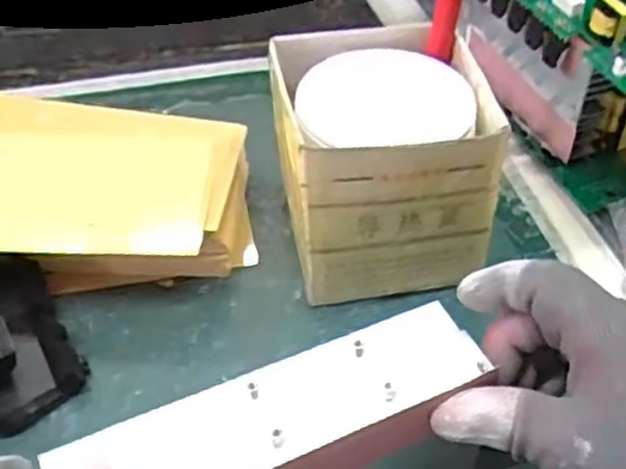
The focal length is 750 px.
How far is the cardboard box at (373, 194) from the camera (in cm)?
43.1
